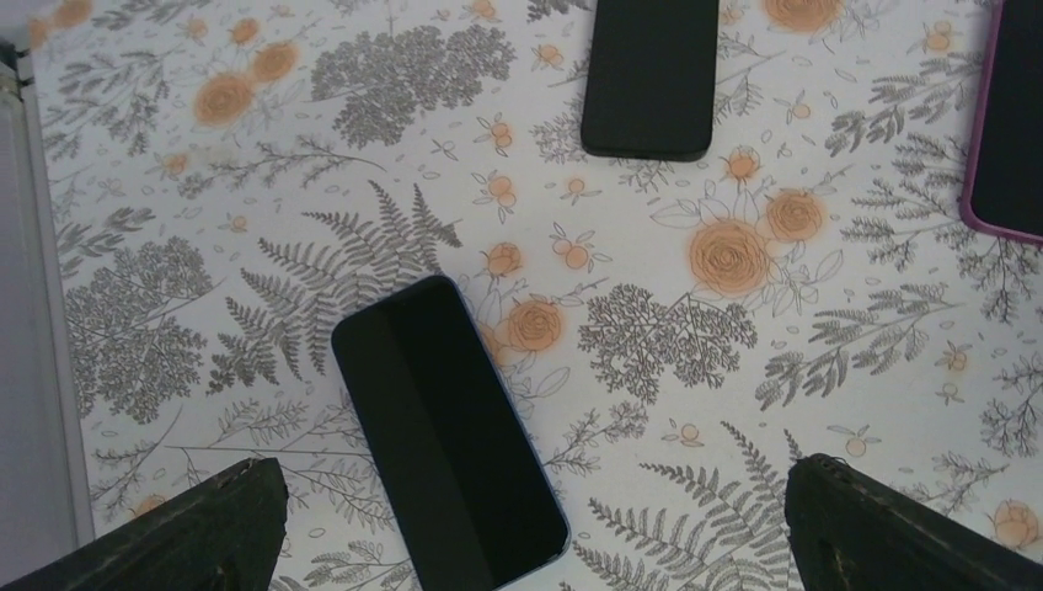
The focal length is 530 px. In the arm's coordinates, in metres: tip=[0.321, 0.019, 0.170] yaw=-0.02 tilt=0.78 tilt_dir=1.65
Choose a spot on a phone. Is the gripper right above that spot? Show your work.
Phone: at (483, 526)
Where the gripper would land: (570, 484)
Error right in the picture ≈ -0.040 m
Error up in the picture ≈ -0.018 m
Picture right, in the arm's axes = (cos(yaw), sin(yaw)) = (cos(-0.02), sin(-0.02)) = (1.000, -0.020)
Picture up, in the arm's axes = (-sin(yaw), cos(yaw)) = (0.020, 1.000)
Move = error right × picture right + error up × picture up = -0.040 × (1.000, -0.020) + (-0.018) × (0.020, 1.000) = (-0.040, -0.017) m
Goal = tip + move = (0.321, 0.019) + (-0.040, -0.017) = (0.281, 0.002) m
Length of the move = √((-0.040)² + (-0.017)²) = 0.043 m
Lined up (within 0.02 m)? 0.043 ≥ 0.02, so no
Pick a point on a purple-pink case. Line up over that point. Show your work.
Purple-pink case: at (975, 222)
Where the gripper would land: (570, 484)
Error right in the picture ≈ 0.202 m
Error up in the picture ≈ 0.119 m
Picture right, in the arm's axes = (cos(yaw), sin(yaw)) = (cos(-0.02), sin(-0.02)) = (1.000, -0.020)
Picture up, in the arm's axes = (-sin(yaw), cos(yaw)) = (0.020, 1.000)
Move = error right × picture right + error up × picture up = 0.202 × (1.000, -0.020) + 0.119 × (0.020, 1.000) = (0.204, 0.115) m
Goal = tip + move = (0.321, 0.019) + (0.204, 0.115) = (0.525, 0.134) m
Length of the move = √(0.204² + 0.115²) = 0.234 m
Lined up before moving (within 0.02 m)? 0.234 ≥ 0.02, so no
